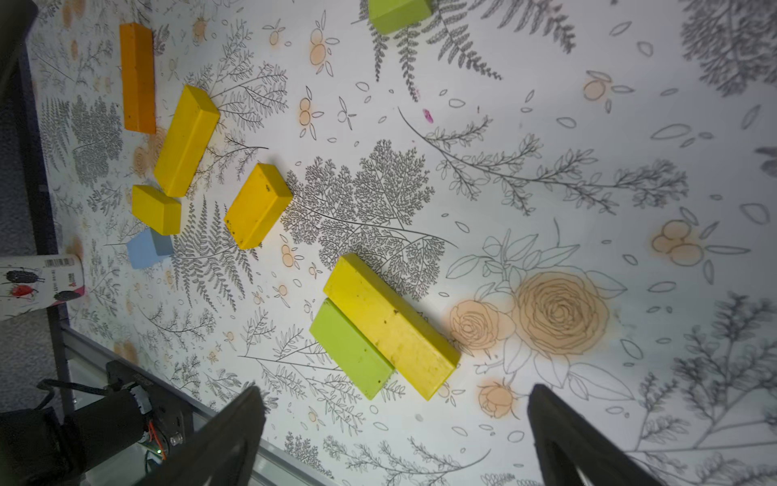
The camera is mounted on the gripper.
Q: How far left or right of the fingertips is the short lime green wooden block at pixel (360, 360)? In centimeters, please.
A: left by 2.0cm
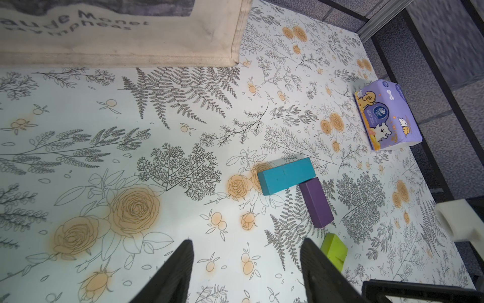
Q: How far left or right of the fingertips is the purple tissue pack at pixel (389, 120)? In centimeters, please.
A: right by 29.3cm
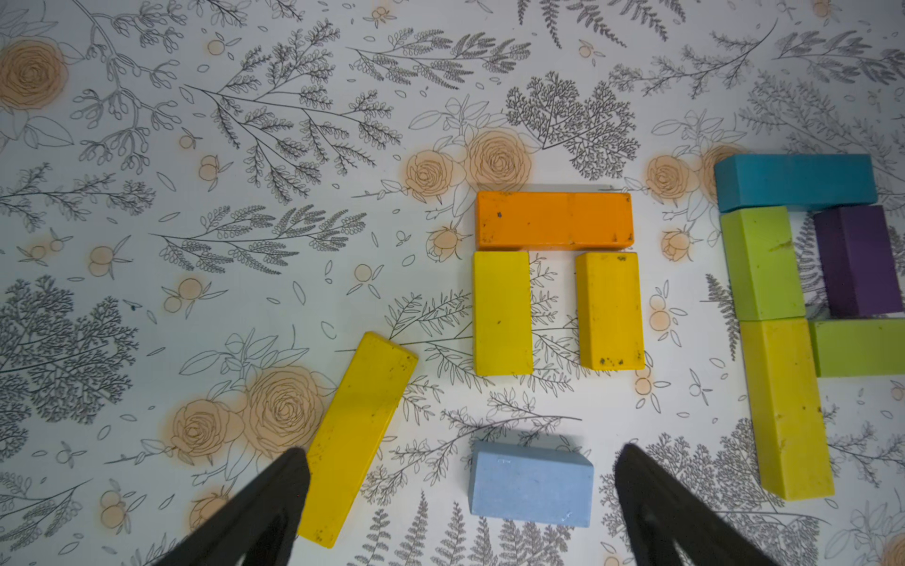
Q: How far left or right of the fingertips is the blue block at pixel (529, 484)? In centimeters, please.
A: right by 3.6cm
